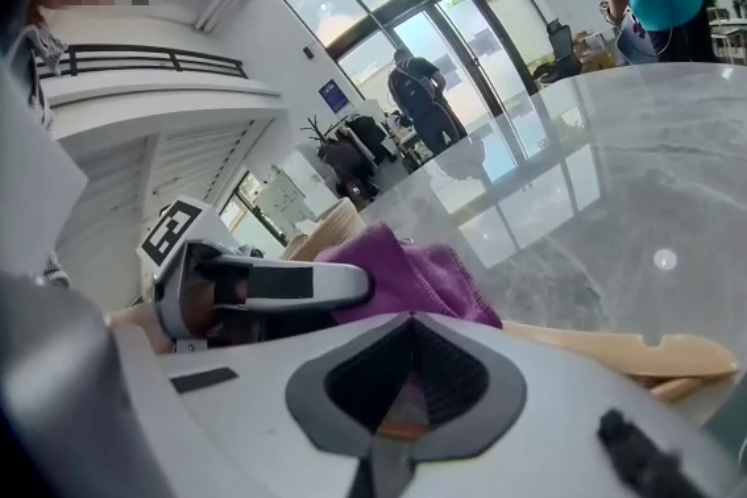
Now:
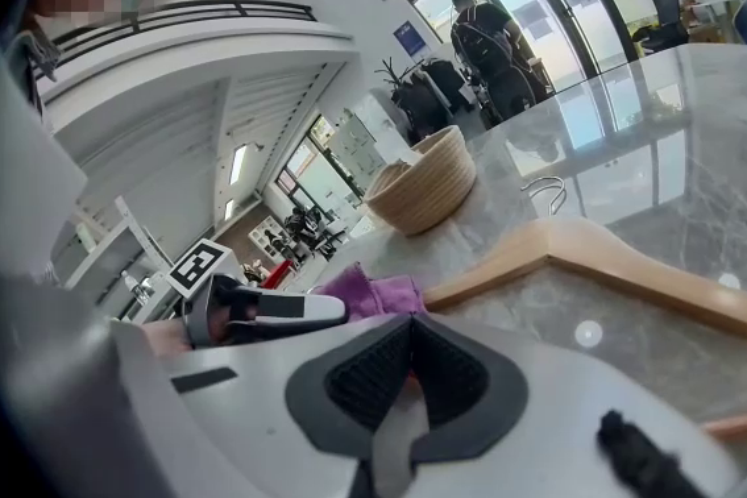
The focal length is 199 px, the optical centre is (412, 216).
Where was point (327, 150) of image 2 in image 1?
[256, 208]
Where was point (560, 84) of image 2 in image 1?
[471, 127]
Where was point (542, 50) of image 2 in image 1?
[453, 99]
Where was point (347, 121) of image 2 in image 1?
[275, 178]
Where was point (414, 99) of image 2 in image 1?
[339, 154]
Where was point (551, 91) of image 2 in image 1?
[465, 132]
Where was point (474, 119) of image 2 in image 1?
[398, 167]
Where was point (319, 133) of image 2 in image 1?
[247, 190]
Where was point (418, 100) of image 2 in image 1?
[343, 155]
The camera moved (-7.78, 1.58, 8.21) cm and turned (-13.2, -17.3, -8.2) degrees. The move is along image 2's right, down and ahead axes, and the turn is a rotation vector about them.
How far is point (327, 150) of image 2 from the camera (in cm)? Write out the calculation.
Match in image 1: (256, 208)
Lens distortion: too large to triangulate
Depth by eye ≈ 438.2 cm
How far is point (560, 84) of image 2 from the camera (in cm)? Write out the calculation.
Match in image 1: (471, 127)
Lens distortion: too large to triangulate
Depth by eye ≈ 227.4 cm
